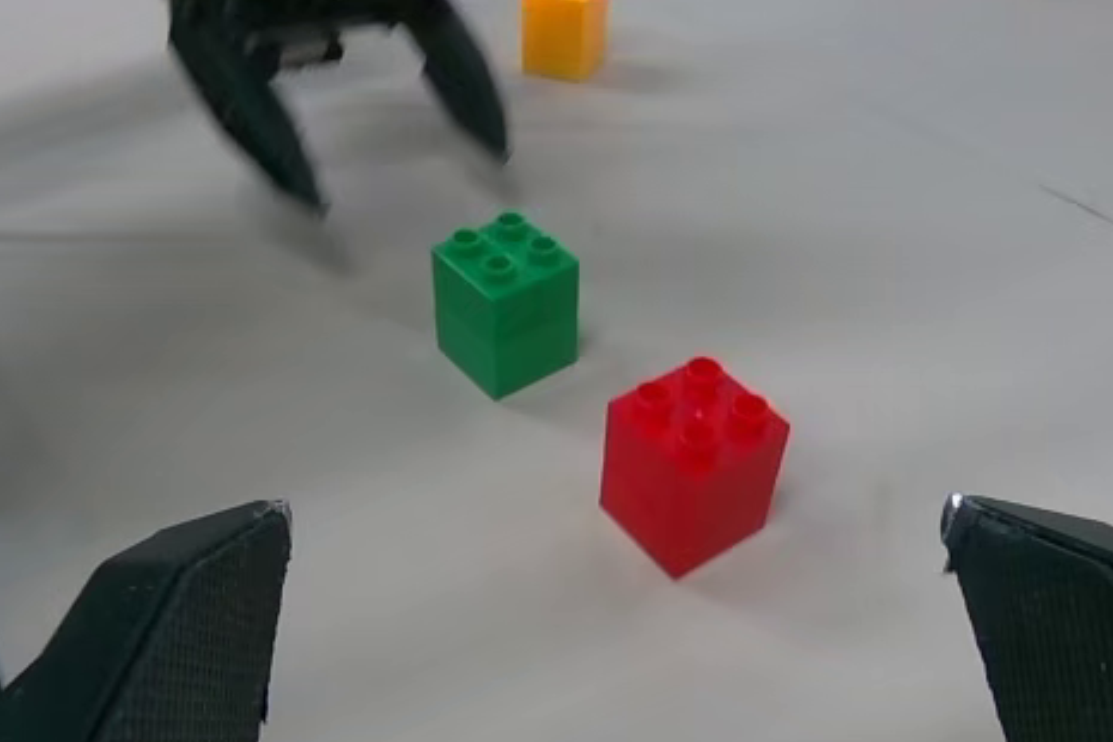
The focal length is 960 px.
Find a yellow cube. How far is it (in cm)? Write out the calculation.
Location: (566, 17)
Edges: (520, 17), (606, 21)
Apparent size = √((606 − 520)² + (21 − 17)²) = 86 px
Real size ≈ 3.7 cm
Distance = focal length × real size / apparent size = 960 × 3.7 / 86 = 41.3 cm
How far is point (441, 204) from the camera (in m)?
0.337
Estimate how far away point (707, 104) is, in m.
0.403
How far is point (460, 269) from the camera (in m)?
0.255
